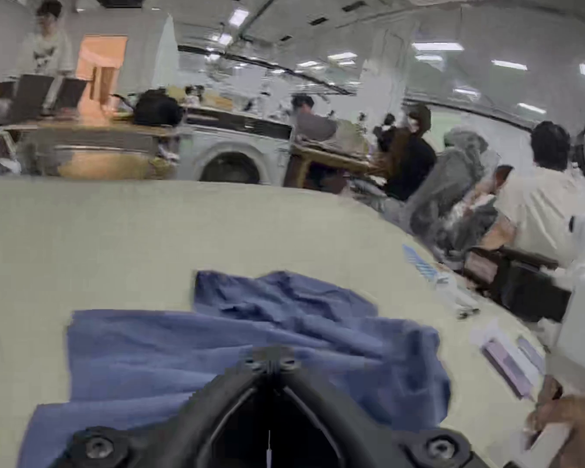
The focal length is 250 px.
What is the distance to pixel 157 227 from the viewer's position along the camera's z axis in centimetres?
50.4

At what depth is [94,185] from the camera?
2.028 feet

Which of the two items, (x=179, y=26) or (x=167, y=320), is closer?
(x=167, y=320)

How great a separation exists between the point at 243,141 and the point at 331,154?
0.52m

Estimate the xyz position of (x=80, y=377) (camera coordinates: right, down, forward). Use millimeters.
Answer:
(-224, 157, 169)

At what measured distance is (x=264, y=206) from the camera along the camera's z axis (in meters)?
0.81

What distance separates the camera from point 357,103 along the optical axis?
19.867 feet

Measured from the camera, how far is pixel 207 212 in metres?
0.65

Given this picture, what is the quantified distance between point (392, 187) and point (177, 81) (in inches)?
292.90

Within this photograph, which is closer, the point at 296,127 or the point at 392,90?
the point at 296,127

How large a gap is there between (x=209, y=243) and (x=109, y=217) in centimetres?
26.6

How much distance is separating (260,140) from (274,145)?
3.11 inches

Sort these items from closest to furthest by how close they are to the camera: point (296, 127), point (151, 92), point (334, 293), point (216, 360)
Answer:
point (216, 360), point (334, 293), point (151, 92), point (296, 127)

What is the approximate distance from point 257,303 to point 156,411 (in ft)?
0.65

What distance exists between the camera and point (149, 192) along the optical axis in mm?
681

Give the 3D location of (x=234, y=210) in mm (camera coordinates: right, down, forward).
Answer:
(-171, -71, 716)

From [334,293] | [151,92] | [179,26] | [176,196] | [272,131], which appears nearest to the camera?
[334,293]

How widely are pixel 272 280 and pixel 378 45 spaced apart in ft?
23.88

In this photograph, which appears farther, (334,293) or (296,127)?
(296,127)

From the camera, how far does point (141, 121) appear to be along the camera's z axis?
2.892 ft

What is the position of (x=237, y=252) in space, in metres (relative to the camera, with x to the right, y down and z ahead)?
(-0.114, 0.038, 0.504)

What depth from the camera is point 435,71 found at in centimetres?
513.5

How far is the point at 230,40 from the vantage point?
5957 mm
